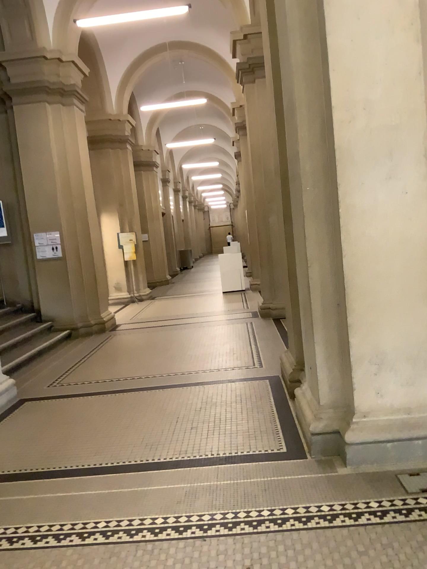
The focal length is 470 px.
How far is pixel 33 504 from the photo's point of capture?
2.79 meters

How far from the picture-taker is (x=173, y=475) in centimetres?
296

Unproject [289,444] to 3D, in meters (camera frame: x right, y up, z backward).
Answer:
(0.51, -1.10, -3.23)

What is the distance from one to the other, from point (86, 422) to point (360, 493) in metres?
2.40

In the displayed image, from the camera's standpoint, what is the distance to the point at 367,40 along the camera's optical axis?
2.70m

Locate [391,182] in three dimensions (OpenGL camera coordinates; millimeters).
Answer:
(1033, 587, -2768)

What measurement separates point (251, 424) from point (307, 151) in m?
2.04

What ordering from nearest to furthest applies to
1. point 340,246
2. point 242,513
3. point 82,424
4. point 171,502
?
point 242,513 → point 171,502 → point 340,246 → point 82,424

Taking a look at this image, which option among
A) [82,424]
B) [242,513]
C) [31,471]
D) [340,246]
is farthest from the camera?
[82,424]

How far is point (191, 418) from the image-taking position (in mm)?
3896

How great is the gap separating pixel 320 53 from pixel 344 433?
228cm

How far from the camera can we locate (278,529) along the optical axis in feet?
7.64

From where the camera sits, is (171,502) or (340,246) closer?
(171,502)

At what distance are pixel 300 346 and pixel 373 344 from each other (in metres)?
1.10

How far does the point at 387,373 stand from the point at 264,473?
3.15 ft

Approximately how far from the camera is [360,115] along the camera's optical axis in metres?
2.74

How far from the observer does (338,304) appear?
9.75 feet

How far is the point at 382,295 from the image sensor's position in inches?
112

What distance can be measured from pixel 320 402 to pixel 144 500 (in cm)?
124

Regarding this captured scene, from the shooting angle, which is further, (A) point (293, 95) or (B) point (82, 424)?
(B) point (82, 424)

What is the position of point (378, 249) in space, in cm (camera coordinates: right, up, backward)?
(97, 20, -281)

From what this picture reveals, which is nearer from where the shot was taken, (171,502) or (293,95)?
(171,502)

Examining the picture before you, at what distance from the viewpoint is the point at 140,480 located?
295 cm
